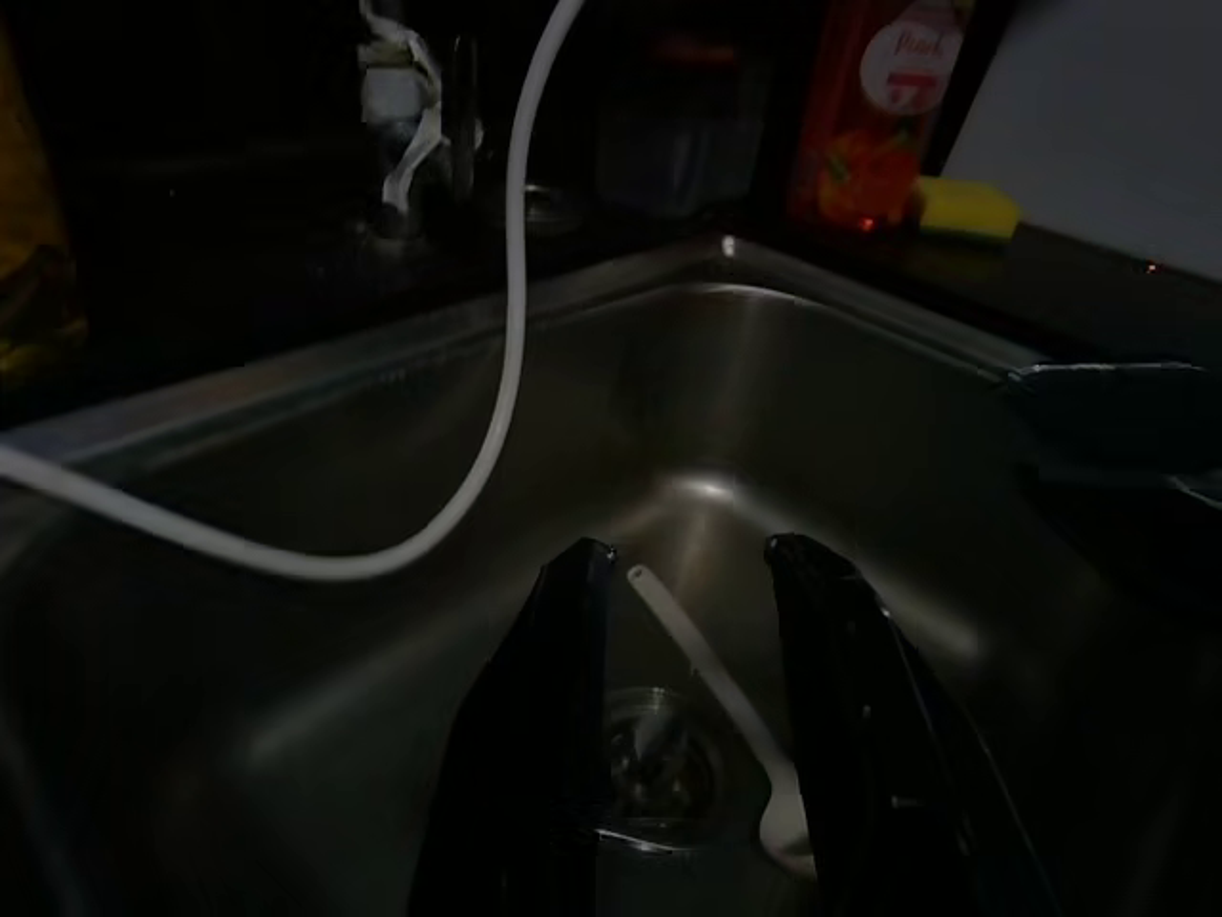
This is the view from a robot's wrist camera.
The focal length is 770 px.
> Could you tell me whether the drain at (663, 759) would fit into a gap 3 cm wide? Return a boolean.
False
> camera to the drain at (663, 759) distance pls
The drain at (663, 759) sits 45.0 cm from the camera.
